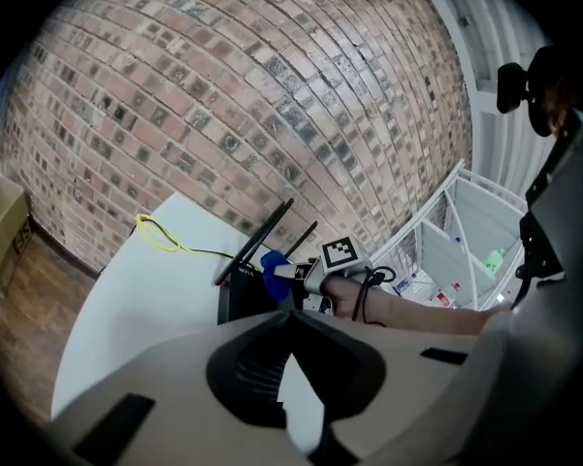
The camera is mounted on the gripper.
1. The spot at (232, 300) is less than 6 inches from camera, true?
no
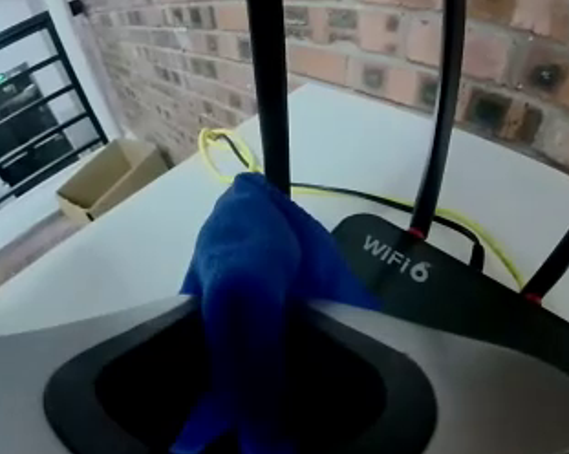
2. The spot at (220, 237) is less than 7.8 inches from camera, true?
yes
